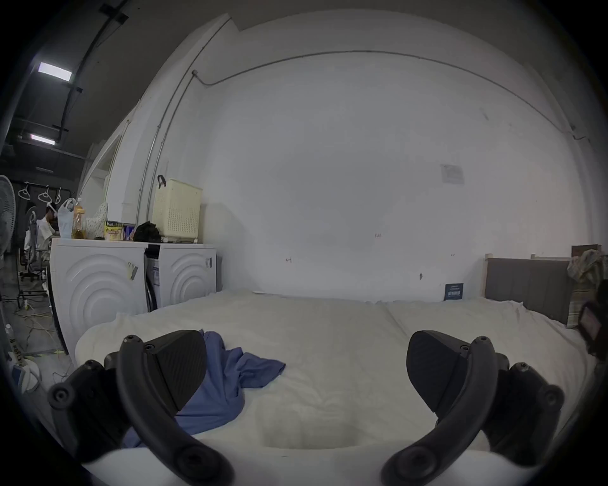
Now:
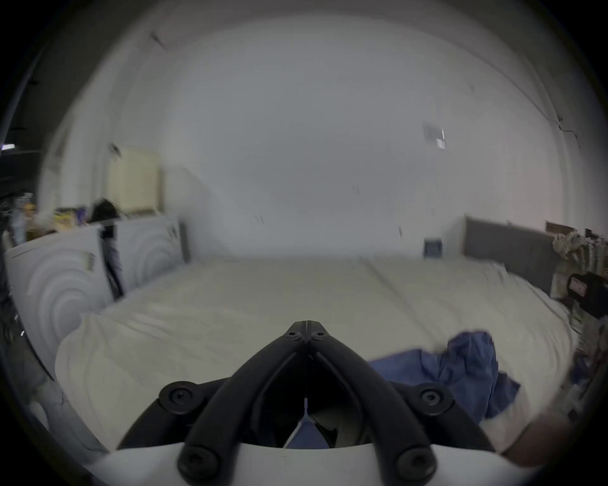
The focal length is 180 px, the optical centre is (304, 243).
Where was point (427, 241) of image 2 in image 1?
[448, 287]
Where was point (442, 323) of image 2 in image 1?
hidden
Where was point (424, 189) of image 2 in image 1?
[444, 233]
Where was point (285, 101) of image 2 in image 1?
[315, 154]
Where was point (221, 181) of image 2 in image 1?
[257, 223]
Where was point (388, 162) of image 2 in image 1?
[408, 210]
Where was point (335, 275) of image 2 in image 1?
[350, 315]
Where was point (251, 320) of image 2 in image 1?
[267, 342]
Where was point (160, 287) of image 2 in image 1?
[192, 306]
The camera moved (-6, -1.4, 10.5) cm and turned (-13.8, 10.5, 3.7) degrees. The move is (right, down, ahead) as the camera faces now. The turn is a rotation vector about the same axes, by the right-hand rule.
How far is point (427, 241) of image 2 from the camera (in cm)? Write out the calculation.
Match in image 1: (448, 287)
Lens distortion: too large to triangulate
Depth: about 115.3 cm
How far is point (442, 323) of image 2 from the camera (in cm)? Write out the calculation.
Match in image 1: hidden, so can't triangulate
Depth: about 41.4 cm
